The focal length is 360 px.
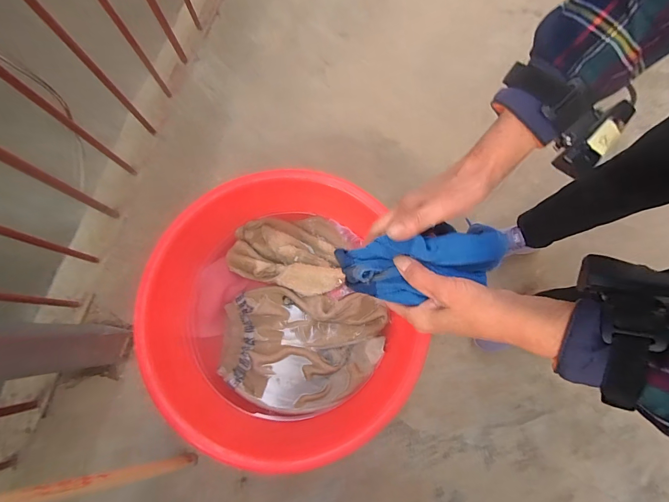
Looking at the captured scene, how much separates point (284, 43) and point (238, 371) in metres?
0.977

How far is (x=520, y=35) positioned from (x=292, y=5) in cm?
73.6

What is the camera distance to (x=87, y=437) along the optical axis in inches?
34.16

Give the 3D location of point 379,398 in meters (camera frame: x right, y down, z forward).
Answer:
(0.101, 0.330, 0.795)

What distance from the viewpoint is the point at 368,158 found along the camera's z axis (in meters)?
1.035

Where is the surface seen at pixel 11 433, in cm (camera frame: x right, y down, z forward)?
(-74.6, 42.3, 82.2)

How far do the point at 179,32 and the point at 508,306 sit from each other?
119.2 centimetres

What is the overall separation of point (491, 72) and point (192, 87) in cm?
90.2

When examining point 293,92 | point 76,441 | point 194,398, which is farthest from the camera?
point 293,92

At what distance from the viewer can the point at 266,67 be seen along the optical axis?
1077mm

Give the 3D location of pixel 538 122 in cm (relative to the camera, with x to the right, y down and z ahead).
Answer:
(18.1, -11.4, 31.5)

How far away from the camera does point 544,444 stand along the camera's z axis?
0.906 meters

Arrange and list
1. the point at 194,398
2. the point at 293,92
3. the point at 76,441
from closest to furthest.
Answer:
the point at 194,398 < the point at 76,441 < the point at 293,92

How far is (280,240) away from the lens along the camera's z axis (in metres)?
0.943

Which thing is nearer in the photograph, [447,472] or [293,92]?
[447,472]

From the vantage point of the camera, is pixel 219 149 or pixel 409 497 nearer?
pixel 409 497

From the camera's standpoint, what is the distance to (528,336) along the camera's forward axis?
0.934 feet

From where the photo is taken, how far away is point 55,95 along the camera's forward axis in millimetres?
672

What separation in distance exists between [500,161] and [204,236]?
732 mm

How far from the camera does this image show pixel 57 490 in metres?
0.582

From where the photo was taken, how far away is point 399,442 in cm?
89.3

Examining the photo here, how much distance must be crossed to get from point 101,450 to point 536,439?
3.546ft
